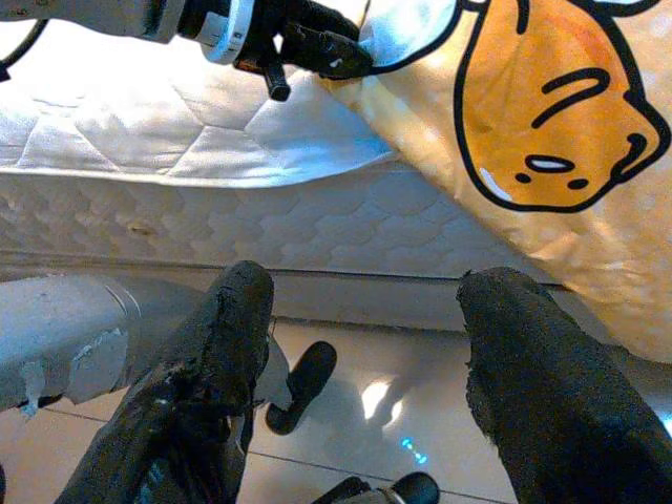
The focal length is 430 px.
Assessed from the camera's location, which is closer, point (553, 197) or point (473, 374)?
point (473, 374)

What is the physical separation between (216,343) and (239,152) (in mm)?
329

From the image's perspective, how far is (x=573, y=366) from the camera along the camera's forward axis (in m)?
0.064

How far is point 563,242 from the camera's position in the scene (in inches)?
12.67

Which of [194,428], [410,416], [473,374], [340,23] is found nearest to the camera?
[194,428]

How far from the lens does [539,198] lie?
12.12 inches

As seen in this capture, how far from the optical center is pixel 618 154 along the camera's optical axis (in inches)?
10.47

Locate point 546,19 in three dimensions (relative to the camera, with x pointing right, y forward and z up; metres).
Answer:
(0.124, 0.248, 0.136)

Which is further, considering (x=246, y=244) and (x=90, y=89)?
(x=246, y=244)

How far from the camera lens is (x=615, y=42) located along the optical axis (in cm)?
23.9

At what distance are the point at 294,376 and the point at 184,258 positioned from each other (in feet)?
0.964

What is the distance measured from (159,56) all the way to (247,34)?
0.565 ft

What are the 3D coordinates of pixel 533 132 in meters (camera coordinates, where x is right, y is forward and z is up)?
(0.131, 0.280, 0.078)

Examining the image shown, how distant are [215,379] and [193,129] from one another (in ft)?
1.170

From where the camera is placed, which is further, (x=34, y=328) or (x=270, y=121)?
(x=270, y=121)

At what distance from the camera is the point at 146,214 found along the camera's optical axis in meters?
0.524

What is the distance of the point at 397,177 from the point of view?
35.9 centimetres

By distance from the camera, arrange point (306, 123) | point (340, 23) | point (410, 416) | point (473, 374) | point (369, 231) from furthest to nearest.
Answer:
point (410, 416) → point (369, 231) → point (306, 123) → point (340, 23) → point (473, 374)

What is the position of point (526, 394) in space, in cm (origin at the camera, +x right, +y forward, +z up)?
(3.2, 7.1, -2.4)

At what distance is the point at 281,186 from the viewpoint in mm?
407

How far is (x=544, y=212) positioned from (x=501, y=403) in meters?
0.269

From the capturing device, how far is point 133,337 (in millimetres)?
337

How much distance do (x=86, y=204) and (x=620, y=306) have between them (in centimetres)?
58.4
